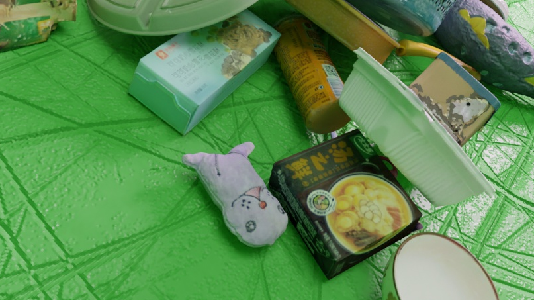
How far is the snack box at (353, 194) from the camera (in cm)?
59.7
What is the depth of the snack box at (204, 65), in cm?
65.1
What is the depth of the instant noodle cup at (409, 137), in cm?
62.1
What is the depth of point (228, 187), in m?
0.542
